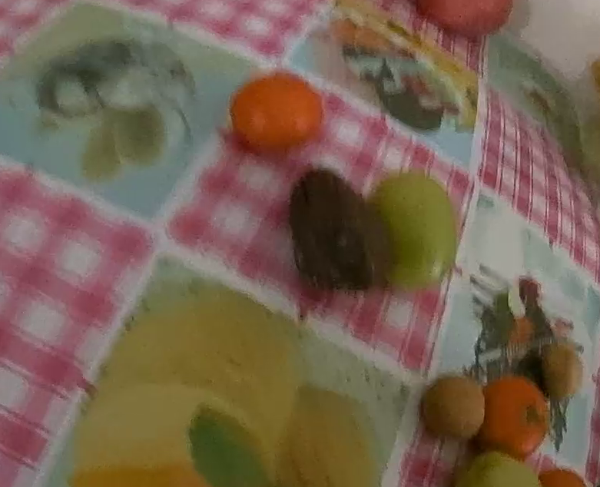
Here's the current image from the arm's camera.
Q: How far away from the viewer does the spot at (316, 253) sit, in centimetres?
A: 16.7 centimetres
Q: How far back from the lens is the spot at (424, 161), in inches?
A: 9.7 inches
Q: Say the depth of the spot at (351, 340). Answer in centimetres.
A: 18.3 centimetres
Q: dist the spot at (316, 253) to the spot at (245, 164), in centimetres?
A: 6.0 centimetres
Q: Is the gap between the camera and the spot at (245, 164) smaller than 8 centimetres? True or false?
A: false
